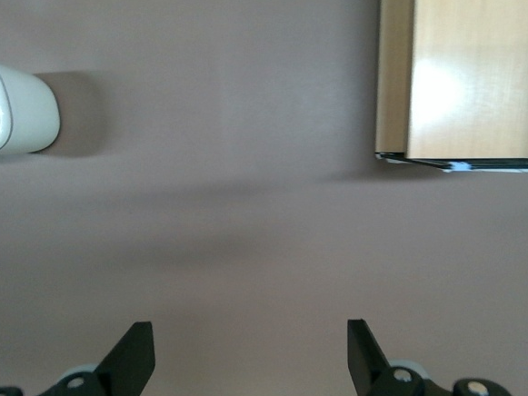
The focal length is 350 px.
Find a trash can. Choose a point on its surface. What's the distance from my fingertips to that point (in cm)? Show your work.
Where the fingertips would meet: at (253, 318), depth ≈ 15.5 cm
Trash can: at (20, 115), depth ≈ 48.0 cm
Forward = object depth − fingertip depth = 48.0 − 15.5 = 32.5 cm
Right of the fingertips ≈ -34.4 cm
Down from the fingertips ≈ -16.8 cm
Distance = √(forward² + right² + down²) = √(32.5² + (-34.4)² + (-16.8)²) = 50.2 cm
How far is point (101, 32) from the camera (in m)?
0.56
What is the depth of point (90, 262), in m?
0.63
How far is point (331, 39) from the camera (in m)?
0.56
